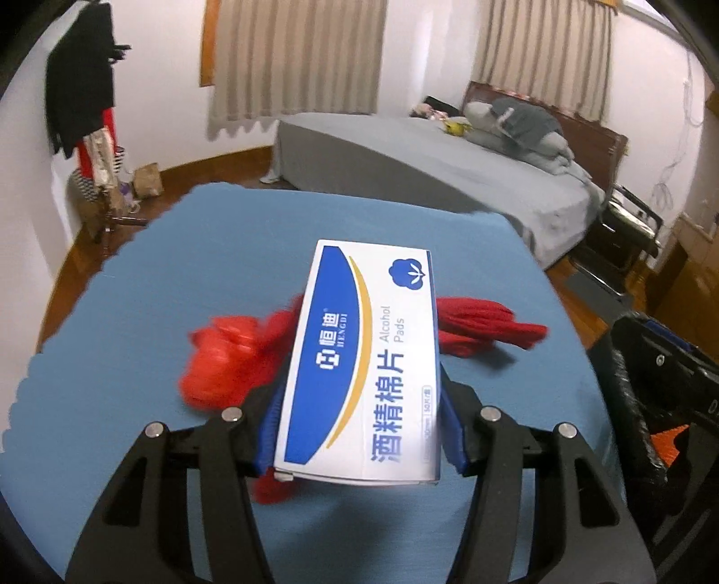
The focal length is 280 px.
* **the small white box grip opening:** 5.3 centimetres
* **the small white box camera distance:** 8.2 centimetres
